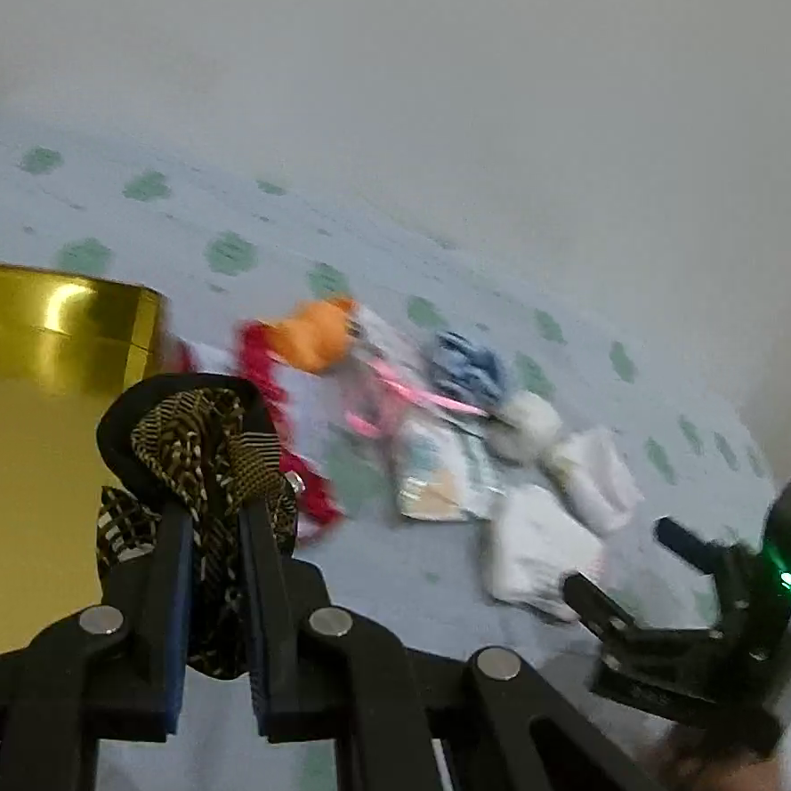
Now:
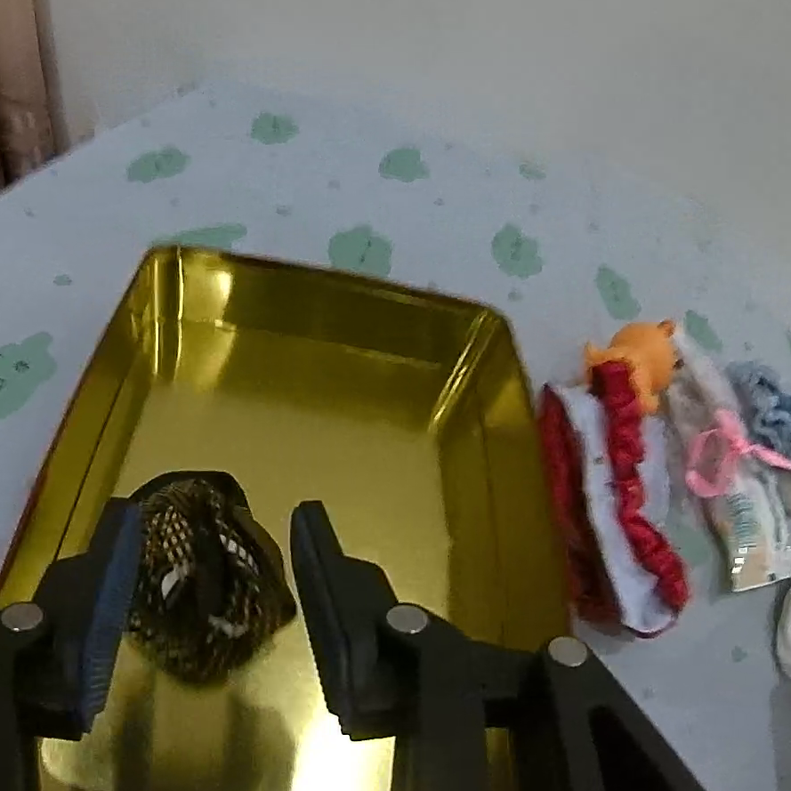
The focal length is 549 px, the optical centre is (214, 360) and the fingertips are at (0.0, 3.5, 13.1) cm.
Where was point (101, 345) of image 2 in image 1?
out of view
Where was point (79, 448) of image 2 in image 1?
out of view
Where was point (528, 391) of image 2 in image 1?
[164, 349]
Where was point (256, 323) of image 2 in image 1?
out of view
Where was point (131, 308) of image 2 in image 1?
out of view
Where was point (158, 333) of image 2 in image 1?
out of view
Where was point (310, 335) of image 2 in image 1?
[22, 323]
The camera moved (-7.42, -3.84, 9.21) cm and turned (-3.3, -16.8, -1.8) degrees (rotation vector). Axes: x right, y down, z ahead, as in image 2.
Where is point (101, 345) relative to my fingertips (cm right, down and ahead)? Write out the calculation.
In image 1: out of view, so can't triangulate
Estimated depth ~ 21.6 cm
Right of the camera = (x - centre x) * depth / focal length = (101 - 214) * 21.6 / 549 = -4.4 cm
Down from the camera = (y - centre y) * depth / focal length = (345 - 360) * 21.6 / 549 = -0.6 cm
Offset = (right, down, depth) - fingertips = (-4.4, -0.6, 21.6) - (0.0, 3.5, 13.1) = (-4.4, -4.1, 8.5) cm
Is that point where the fingertips would close? no
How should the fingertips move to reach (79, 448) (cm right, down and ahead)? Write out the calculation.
In image 1: out of view, so can't triangulate
Estimated depth ~ 20.3 cm
Right of the camera ~ -5.1 cm
Down from the camera ~ 3.4 cm
Offset = (right, down, depth) - fingertips = (-5.1, 3.4, 20.3) - (0.0, 3.5, 13.1) = (-5.1, -0.1, 7.2) cm
Is that point where the fingertips would close? no
